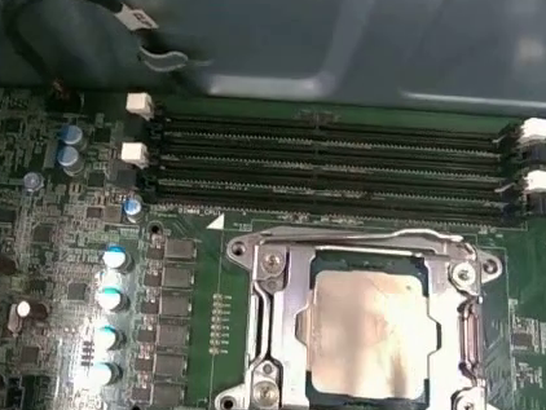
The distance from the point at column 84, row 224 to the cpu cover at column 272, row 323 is 8.0 centimetres.
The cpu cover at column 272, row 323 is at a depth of 18.0 centimetres.
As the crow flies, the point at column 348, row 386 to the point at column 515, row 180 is 9.8 centimetres.
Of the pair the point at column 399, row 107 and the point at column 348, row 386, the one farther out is the point at column 399, row 107.
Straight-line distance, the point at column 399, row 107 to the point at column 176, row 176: 9.4 centimetres.
